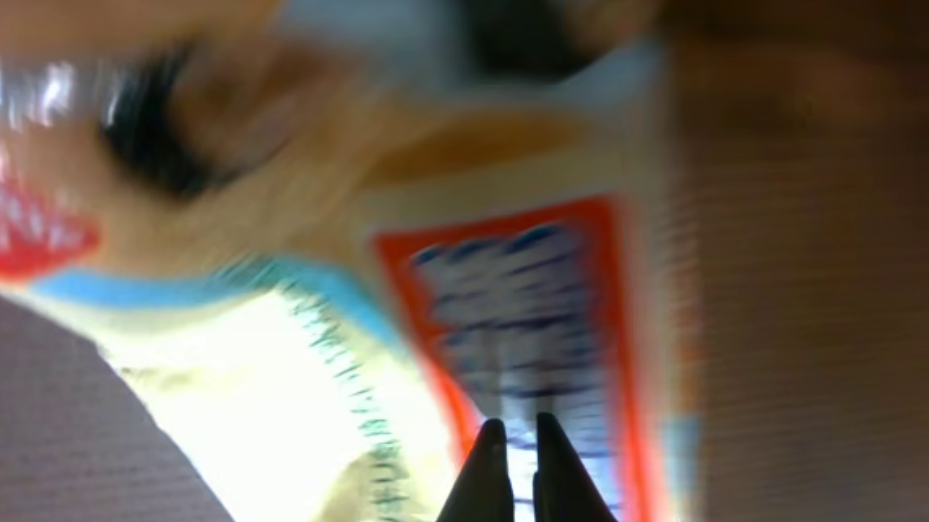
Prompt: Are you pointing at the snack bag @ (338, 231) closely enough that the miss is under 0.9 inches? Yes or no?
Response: no

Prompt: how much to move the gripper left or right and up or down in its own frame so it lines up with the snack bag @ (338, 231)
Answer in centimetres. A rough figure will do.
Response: Move 4 centimetres left and 3 centimetres up.

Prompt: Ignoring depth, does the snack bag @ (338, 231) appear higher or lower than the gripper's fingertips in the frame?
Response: In the frame, the snack bag @ (338, 231) appears higher than the gripper's fingertips.

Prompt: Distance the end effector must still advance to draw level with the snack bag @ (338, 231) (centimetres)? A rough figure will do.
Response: 4 centimetres or so.

